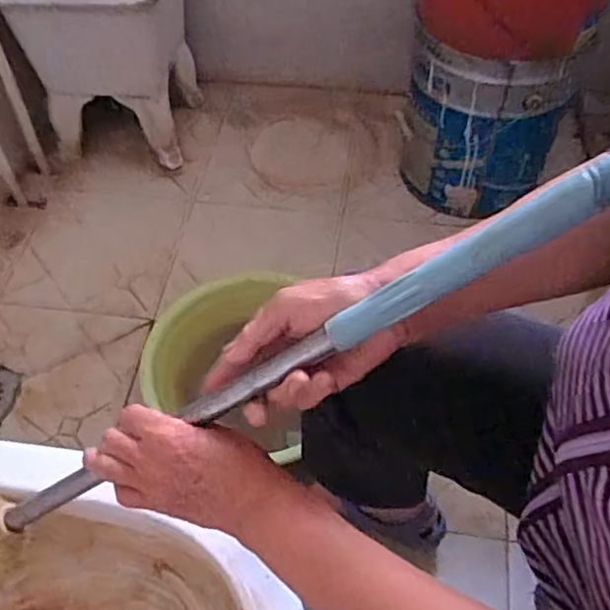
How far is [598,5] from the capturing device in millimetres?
949

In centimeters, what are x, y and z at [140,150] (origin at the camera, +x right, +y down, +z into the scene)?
(-32.6, -30.4, 131.5)

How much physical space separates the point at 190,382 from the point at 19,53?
0.66 m

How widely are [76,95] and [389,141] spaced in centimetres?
60.3

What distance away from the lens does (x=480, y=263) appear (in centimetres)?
38.5

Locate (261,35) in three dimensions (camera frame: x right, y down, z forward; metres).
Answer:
(-0.092, -0.557, 1.407)

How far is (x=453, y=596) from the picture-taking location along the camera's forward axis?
364 millimetres

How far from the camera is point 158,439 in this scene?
0.43 m

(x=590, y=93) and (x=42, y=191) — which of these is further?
(x=42, y=191)

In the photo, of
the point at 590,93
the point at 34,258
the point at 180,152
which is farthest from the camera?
the point at 180,152

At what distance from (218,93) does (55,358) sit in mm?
683

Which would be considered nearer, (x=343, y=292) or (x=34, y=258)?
(x=343, y=292)

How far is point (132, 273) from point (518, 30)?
75.5cm

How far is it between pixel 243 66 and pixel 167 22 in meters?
0.28

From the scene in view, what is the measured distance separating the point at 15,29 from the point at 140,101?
24.2 cm

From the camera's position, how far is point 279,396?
44.7 cm

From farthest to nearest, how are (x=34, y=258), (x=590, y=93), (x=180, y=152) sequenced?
(x=180, y=152)
(x=34, y=258)
(x=590, y=93)

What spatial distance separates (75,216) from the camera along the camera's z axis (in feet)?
4.34

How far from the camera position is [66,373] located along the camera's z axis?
1.08 meters

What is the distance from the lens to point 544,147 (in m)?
1.12

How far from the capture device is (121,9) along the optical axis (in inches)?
42.88

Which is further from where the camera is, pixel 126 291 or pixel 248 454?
pixel 126 291

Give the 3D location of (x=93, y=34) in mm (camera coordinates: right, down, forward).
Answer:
(-370, -469, 1170)
